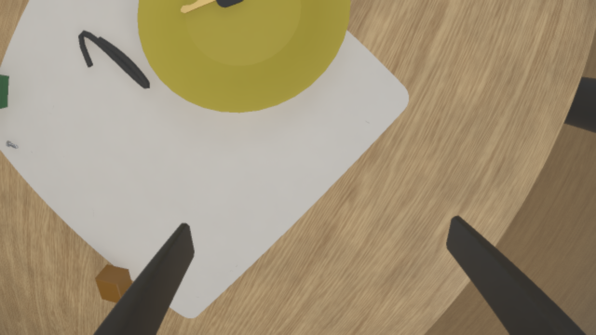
[request] If the gripper were to line up with the plate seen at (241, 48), would it shift left or right?
[reply] Easy: left.
[request] Sideways distance, fingertips to the block seen at (113, 282)?
[reply] Should be 228 mm left.
[request] How much do the fingers need to go left or right to get in line with the bolt?
[reply] It comes to 383 mm left.
[request] From the tips of the fingers, how far is it to the spot at pixel (554, 2)?
[reply] About 389 mm.
[request] fingertips—the spot at pixel (394, 274) distance?
[reply] 264 mm.
[request] If I'm the end effector, what's the offset to the spot at pixel (182, 51) from my fingertips?
[reply] The spot at pixel (182, 51) is 112 mm left, 83 mm up and 168 mm forward.
